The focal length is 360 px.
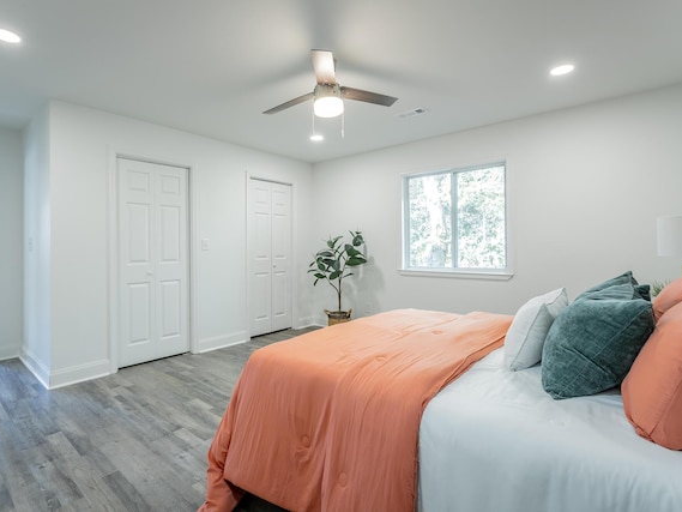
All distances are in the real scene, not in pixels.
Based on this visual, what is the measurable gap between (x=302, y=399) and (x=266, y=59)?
2206mm

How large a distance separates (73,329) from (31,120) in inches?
85.1

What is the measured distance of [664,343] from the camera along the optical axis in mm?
1093

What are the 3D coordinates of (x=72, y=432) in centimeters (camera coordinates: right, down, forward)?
(-175, 115, 226)

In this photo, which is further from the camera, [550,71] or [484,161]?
[484,161]

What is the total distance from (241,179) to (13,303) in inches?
114

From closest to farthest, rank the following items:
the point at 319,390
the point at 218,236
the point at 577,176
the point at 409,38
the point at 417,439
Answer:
the point at 417,439
the point at 319,390
the point at 409,38
the point at 577,176
the point at 218,236

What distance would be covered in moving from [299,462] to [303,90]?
2664 millimetres

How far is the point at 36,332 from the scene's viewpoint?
3.37 metres

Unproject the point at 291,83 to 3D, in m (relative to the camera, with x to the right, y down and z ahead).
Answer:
(-0.39, -1.36, 2.81)

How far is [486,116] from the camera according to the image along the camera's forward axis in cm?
366

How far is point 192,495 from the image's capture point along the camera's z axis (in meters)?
1.70

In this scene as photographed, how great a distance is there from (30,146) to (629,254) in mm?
5785

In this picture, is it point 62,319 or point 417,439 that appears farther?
point 62,319

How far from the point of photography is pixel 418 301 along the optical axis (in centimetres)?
440

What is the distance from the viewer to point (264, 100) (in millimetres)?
3125

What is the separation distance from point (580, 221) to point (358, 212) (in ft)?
8.24

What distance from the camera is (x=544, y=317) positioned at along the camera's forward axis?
1.62 m

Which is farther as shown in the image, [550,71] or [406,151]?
[406,151]

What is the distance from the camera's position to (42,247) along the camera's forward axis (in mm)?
3216

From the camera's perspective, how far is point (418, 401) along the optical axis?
4.13ft

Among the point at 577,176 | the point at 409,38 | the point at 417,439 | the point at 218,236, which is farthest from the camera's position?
the point at 218,236

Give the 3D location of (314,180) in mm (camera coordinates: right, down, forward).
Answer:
(-413, -1158, 5479)
